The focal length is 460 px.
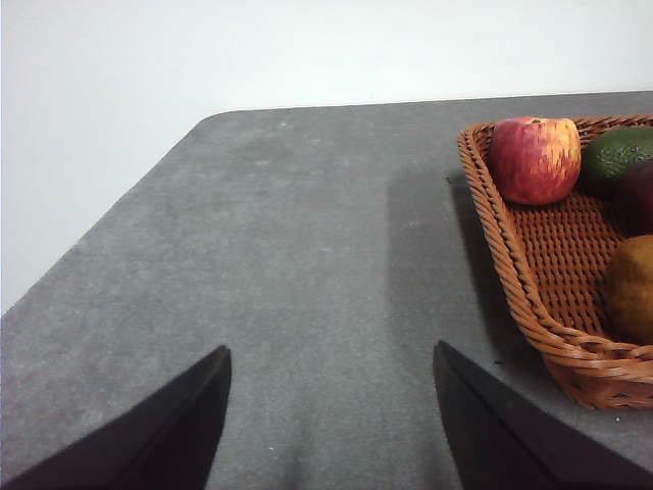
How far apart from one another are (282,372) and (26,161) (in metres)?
0.735

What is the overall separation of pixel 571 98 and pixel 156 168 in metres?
0.572

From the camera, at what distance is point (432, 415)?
9.47 inches

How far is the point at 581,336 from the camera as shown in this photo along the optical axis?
0.645 ft

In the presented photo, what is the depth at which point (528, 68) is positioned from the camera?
0.673 metres

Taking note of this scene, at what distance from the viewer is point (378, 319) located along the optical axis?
1.001 feet

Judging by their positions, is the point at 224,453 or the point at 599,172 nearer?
the point at 224,453

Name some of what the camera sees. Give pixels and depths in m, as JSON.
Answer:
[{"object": "green fruit", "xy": [616, 153], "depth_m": 0.364}, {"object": "basket", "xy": [510, 245], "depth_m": 0.260}, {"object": "yellow-brown fruit", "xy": [632, 288], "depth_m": 0.247}]

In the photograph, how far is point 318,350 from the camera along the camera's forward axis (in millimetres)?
285

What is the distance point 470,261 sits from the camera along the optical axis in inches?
13.78

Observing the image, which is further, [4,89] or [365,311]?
[4,89]

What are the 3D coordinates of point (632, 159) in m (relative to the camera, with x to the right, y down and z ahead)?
(0.228, -0.066, 0.356)

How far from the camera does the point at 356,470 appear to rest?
21.9 centimetres

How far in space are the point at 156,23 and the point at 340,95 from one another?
280 mm

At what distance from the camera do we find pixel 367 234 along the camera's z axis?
1.294 ft

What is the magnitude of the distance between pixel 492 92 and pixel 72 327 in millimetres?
626

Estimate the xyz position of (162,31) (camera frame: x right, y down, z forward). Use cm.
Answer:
(-24.7, -30.9, 67.0)

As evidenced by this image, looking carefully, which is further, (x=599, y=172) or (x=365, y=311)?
(x=599, y=172)
